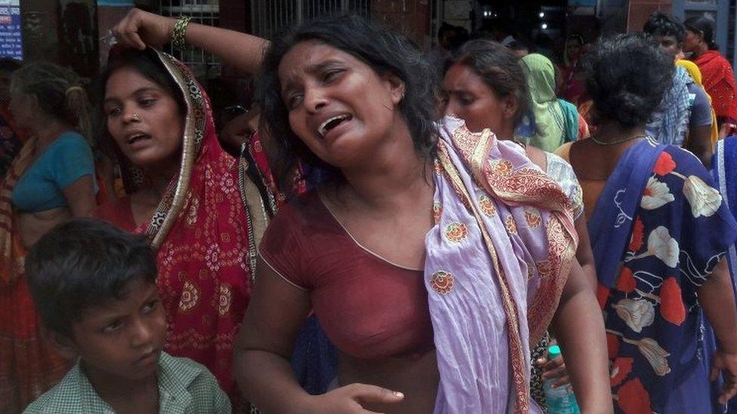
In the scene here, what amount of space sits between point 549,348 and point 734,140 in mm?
1285

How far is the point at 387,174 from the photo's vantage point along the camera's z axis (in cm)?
167

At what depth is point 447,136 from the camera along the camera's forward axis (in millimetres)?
1786

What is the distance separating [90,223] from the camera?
6.05ft

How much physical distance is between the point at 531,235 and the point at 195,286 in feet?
2.96

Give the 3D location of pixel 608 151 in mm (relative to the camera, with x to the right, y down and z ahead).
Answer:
(808, -188, 2787)

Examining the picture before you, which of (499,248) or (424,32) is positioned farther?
(424,32)

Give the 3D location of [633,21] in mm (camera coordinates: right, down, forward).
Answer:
(2236, -1565, 6965)

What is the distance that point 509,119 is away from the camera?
2.88 meters

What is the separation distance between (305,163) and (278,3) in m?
5.57

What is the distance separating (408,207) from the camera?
1.69 metres

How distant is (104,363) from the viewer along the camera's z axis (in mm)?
1754

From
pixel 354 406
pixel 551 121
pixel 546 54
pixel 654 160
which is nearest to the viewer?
pixel 354 406

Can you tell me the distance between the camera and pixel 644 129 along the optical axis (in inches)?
112

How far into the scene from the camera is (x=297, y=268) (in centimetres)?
165

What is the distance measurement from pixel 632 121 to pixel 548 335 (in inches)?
32.3

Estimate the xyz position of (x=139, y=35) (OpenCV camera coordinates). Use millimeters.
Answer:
(-594, -444, 2143)

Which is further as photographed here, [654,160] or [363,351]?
[654,160]

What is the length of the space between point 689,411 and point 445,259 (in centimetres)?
169

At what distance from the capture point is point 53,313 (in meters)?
1.77

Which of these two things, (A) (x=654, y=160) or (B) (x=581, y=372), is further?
(A) (x=654, y=160)

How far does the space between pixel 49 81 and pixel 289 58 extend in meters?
1.75

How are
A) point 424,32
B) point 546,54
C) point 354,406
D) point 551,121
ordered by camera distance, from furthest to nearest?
1. point 546,54
2. point 424,32
3. point 551,121
4. point 354,406
